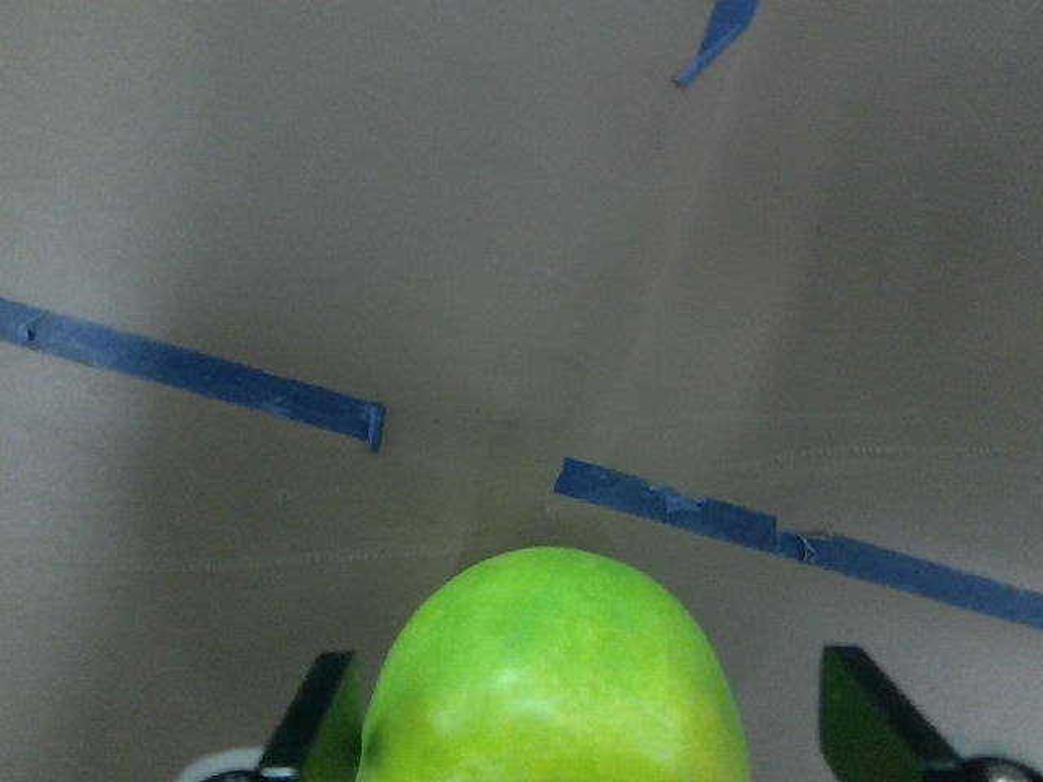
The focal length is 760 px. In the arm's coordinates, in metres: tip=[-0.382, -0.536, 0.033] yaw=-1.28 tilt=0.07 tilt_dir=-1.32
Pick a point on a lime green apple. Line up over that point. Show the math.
Lime green apple: pixel (551, 667)
Going straight down, the gripper lands at: (584, 664)
Offset right in the image ≈ -0.007 m
Offset up in the image ≈ 0.001 m
Image right, in the arm's axes = (cos(yaw), sin(yaw)) = (cos(-1.28), sin(-1.28)) = (0.287, -0.958)
Image up, in the arm's axes = (-sin(yaw), cos(yaw)) = (0.958, 0.287)
Move = offset right × image right + offset up × image up = -0.007 × (0.287, -0.958) + 0.001 × (0.958, 0.287) = (-0.001, 0.007) m
New position = tip + move = (-0.382, -0.536) + (-0.001, 0.007) = (-0.383, -0.529) m
Distance to move = √((-0.001)² + 0.007²) = 0.007 m
Lined up already (within 0.02 m)? 0.007 < 0.02, so yes
